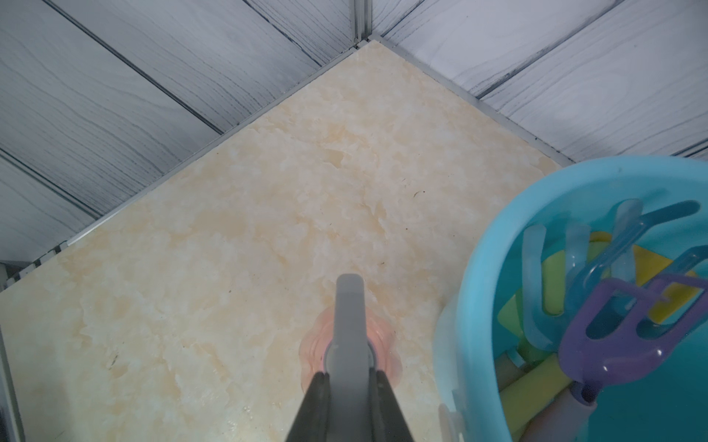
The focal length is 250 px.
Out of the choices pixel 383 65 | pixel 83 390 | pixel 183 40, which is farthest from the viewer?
pixel 383 65

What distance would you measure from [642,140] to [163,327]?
61.7cm

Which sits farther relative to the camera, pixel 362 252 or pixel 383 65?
pixel 383 65

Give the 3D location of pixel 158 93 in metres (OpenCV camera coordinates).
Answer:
(-0.280, -0.193, 0.363)

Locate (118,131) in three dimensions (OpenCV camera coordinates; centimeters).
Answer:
(-33.9, -14.1, 36.4)

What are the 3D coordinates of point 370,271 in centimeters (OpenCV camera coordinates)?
(2.7, 4.4, 31.0)

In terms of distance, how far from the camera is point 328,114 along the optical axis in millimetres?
410

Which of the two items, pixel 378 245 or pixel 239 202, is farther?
pixel 239 202

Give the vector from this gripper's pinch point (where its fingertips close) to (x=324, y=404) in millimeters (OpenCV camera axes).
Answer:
(-8, -6, -25)

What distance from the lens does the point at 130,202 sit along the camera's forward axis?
38.0cm

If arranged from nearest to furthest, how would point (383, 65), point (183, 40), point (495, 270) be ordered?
point (495, 270) < point (183, 40) < point (383, 65)

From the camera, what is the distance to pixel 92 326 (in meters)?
0.31

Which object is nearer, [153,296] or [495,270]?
[495,270]

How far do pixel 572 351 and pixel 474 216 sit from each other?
19.6 cm

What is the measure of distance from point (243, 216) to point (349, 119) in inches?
8.55

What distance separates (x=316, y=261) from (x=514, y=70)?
375mm

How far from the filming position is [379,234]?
0.33m

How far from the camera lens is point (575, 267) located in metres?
0.17

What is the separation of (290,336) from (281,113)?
1.085 ft

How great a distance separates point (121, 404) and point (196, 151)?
36.1 cm

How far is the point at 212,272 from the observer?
32.5 cm

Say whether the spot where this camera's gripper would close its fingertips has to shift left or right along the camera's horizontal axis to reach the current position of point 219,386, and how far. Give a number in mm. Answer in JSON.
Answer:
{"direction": "left", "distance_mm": 145}

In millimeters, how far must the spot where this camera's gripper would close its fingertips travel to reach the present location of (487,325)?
69

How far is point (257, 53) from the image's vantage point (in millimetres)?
411

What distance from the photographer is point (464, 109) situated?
0.39m

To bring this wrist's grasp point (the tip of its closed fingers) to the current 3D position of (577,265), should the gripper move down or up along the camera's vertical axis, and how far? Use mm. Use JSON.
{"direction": "up", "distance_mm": 31}

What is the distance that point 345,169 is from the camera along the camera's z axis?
368 mm
